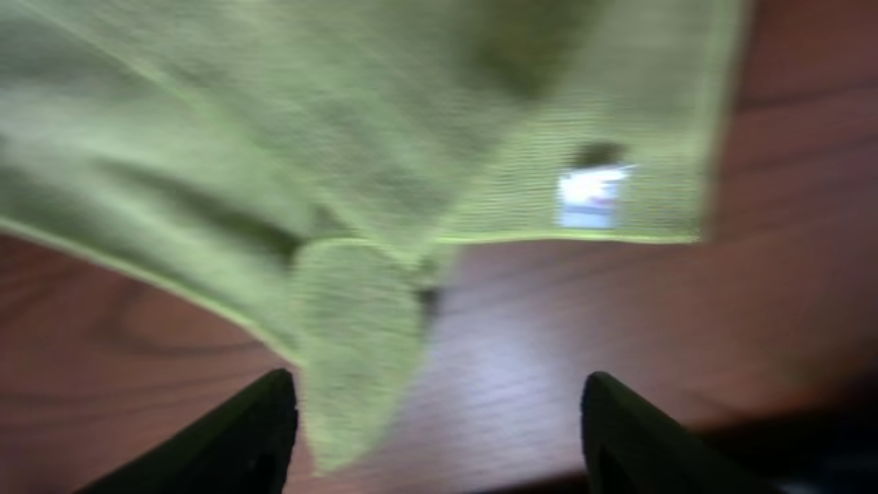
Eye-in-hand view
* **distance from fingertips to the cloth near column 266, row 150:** 166mm
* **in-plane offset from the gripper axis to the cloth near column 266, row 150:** left: 82mm, then up: 24mm
